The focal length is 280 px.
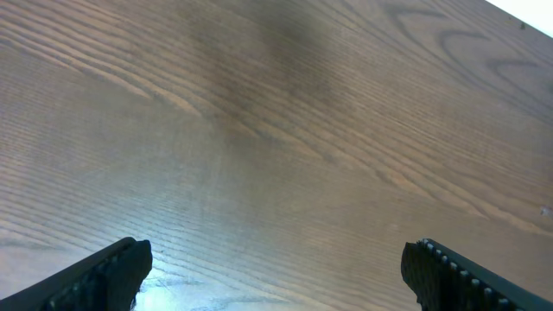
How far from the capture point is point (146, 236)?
0.311 meters

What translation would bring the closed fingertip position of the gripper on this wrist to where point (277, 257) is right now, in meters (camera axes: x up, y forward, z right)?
(-0.091, 0.249, 0.000)

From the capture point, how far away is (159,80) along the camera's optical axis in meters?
0.327

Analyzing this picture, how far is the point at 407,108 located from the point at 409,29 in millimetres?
122

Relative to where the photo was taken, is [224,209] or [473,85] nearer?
[224,209]

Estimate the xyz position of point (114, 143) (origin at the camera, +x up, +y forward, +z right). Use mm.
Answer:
(13, 310, -183)

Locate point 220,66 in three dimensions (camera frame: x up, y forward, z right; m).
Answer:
(0.110, 0.345, -0.072)

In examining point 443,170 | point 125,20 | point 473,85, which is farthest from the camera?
point 473,85

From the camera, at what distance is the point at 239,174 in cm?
34.1

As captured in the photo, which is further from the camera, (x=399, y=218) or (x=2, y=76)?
(x=399, y=218)

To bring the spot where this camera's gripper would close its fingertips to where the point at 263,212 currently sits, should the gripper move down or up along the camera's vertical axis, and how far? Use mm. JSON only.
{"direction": "down", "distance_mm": 35}

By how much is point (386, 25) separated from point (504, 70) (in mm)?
226

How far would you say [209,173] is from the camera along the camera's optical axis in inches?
13.08

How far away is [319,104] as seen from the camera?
374 millimetres

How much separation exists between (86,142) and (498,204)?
577 millimetres

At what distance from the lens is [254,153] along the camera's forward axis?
1.138 ft

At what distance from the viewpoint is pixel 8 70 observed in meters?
0.291

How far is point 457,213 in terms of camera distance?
16.30 inches

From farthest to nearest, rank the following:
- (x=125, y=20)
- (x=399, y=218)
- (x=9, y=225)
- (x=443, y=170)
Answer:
(x=443, y=170), (x=399, y=218), (x=125, y=20), (x=9, y=225)

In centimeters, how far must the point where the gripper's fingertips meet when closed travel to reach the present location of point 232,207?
24.8

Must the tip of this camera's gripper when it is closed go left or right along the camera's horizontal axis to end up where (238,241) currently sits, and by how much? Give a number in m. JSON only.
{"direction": "left", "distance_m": 0.047}

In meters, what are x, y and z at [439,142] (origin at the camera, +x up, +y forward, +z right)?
(0.019, 0.416, 0.239)

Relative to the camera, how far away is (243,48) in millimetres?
354

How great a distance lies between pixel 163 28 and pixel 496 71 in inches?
20.07

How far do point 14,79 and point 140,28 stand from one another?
139mm

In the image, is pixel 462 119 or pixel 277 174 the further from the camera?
pixel 462 119

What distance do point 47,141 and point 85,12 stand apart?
0.150 metres
